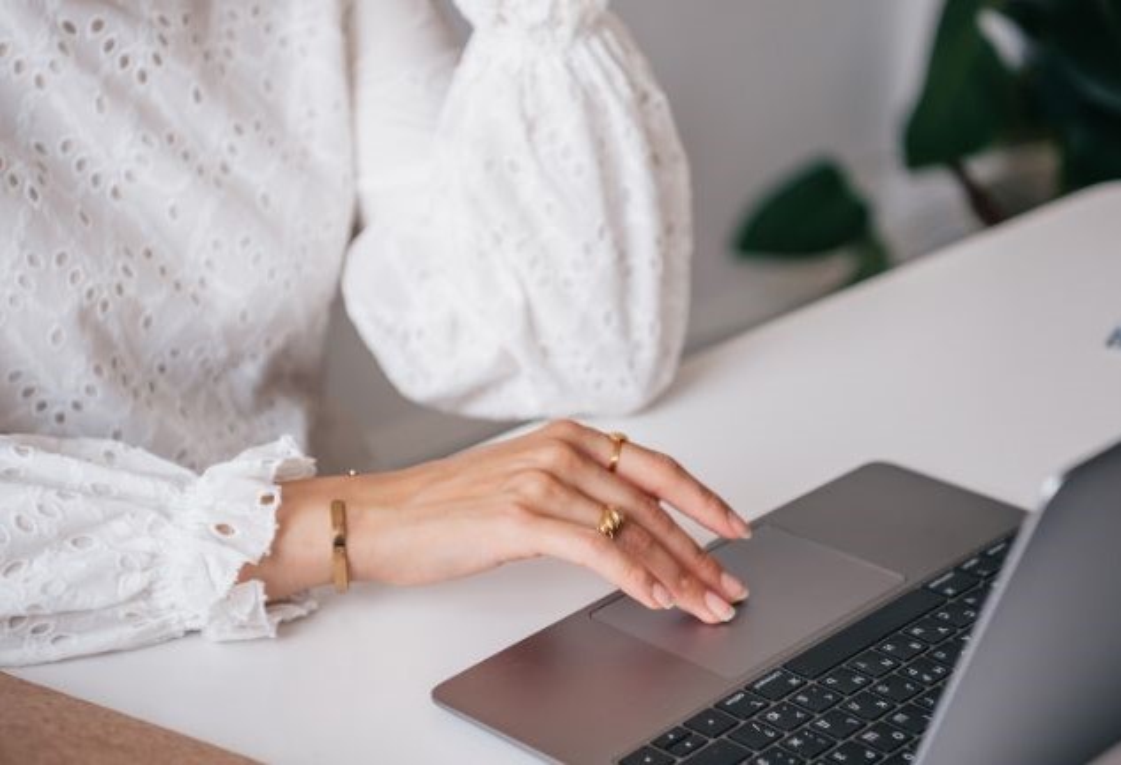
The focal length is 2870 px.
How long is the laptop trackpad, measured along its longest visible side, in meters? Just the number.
0.13
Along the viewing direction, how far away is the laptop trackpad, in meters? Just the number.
1.21
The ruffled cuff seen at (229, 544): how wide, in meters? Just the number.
0.08
